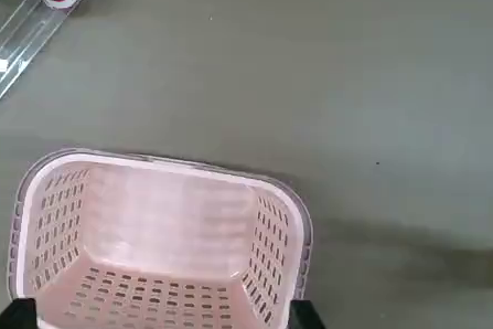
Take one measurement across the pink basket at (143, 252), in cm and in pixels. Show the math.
Real size ≈ 29.9 cm
Edge pixels: (13, 233), (306, 276)
Apparent size = √((306 - 13)² + (276 - 233)²) = 296 px
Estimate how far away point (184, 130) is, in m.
0.590
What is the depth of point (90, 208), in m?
0.594
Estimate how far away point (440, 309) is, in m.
0.617
